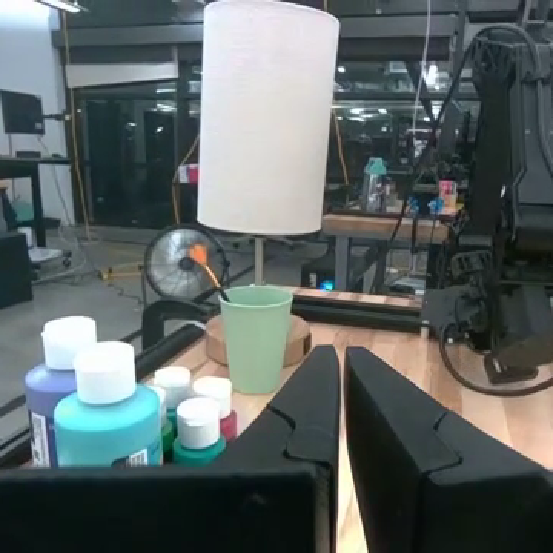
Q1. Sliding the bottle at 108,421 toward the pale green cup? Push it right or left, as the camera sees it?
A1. Right.

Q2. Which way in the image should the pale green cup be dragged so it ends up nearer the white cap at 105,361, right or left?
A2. Left.

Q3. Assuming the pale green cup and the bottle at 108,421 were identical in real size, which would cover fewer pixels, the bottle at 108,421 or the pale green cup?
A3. The pale green cup.

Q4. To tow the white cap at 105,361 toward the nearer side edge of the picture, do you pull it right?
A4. No.

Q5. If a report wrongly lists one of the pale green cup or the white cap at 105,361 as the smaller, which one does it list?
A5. The pale green cup.

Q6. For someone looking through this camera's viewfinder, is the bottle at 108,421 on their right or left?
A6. Left.

